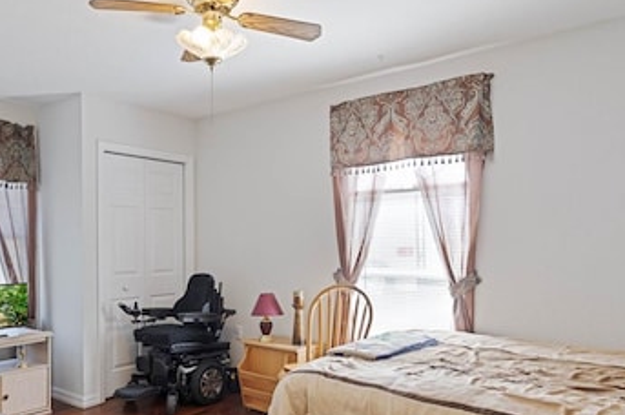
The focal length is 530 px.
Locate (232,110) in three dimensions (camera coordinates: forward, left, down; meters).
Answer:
(4.93, 0.76, -0.89)

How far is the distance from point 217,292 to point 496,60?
9.33 feet

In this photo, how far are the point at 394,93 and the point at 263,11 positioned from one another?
55.0 inches

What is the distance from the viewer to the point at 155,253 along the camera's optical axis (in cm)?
477

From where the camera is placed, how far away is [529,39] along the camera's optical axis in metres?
3.47

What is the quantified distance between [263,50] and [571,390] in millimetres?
2538

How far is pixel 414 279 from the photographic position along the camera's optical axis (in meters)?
3.87

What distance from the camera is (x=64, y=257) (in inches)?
167

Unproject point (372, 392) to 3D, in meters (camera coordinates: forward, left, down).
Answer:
(2.19, -0.24, 0.77)

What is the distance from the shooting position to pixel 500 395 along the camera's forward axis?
2076 millimetres

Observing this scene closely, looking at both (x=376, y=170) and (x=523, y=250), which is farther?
(x=376, y=170)

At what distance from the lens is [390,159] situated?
3911 mm

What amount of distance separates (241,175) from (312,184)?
31.7 inches

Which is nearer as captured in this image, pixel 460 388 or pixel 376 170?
pixel 460 388

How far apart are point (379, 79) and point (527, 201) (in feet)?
4.59

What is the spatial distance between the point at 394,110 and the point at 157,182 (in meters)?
2.26

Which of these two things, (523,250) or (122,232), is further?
(122,232)

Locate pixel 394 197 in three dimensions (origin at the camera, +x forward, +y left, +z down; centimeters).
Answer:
(398, -58, -6)

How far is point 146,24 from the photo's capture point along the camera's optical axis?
9.83ft

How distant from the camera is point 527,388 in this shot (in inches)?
86.4

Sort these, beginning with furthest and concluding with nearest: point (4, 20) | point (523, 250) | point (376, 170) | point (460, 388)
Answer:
point (376, 170)
point (523, 250)
point (4, 20)
point (460, 388)

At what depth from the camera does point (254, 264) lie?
15.3 feet

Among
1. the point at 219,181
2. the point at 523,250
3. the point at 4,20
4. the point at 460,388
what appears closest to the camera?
the point at 460,388
